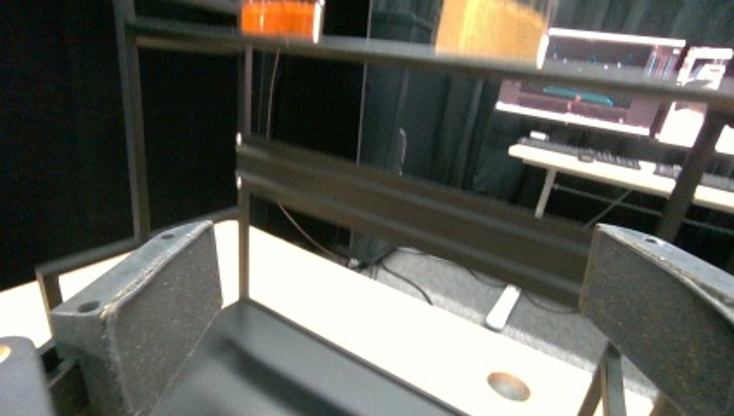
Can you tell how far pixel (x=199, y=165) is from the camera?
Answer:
Estimated at 126 cm.
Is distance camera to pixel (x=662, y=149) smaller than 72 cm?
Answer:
No.
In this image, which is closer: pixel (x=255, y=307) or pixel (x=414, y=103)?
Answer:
Pixel (x=255, y=307) sits closer.
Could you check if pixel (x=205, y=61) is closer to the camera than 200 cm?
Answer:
Yes.
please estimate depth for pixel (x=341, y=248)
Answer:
Pixel (x=341, y=248) sits about 157 cm away.
